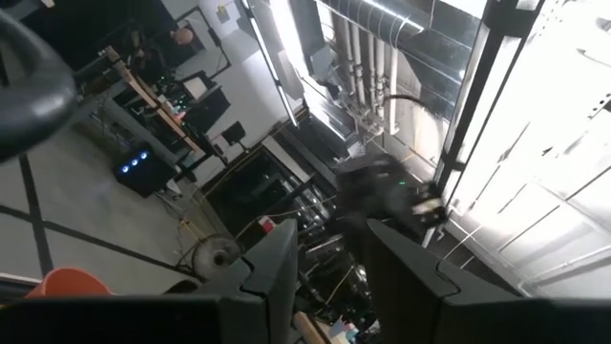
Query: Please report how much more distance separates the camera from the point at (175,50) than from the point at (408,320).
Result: 370 centimeters
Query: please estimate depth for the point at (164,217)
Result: 370 centimeters
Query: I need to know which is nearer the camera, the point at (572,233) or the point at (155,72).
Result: the point at (572,233)
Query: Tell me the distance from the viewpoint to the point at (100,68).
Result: 321 centimeters
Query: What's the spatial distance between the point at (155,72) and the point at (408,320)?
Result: 400 centimeters
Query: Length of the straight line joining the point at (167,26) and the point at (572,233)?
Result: 495 centimeters
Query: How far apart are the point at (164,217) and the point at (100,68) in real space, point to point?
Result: 176 centimeters
